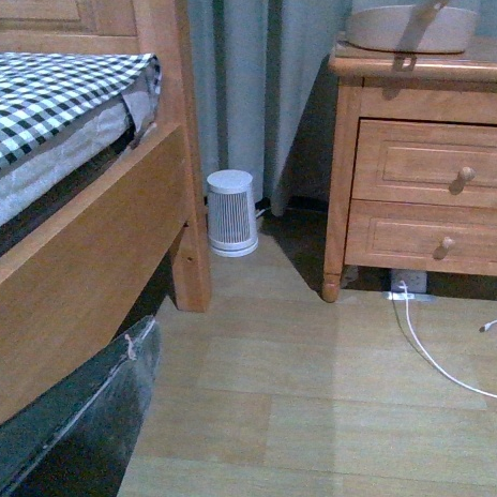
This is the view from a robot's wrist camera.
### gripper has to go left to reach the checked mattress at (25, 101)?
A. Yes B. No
A.

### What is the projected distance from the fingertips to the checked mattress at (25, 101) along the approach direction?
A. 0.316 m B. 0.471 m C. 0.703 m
A.

